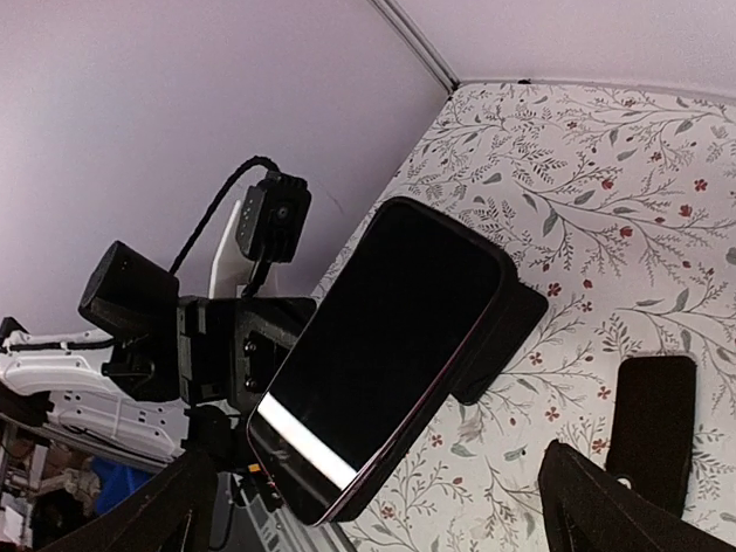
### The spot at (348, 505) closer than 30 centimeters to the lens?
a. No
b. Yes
b. Yes

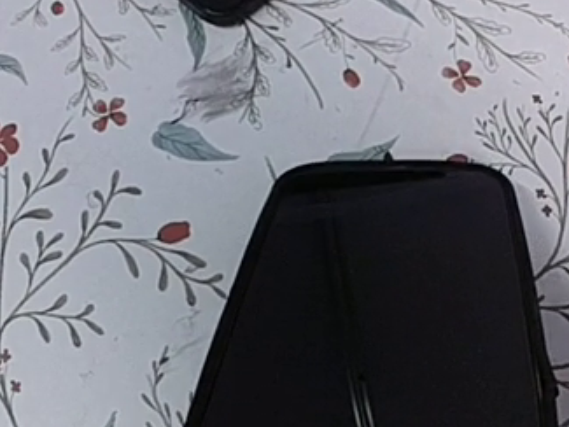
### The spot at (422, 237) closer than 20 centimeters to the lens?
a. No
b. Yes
b. Yes

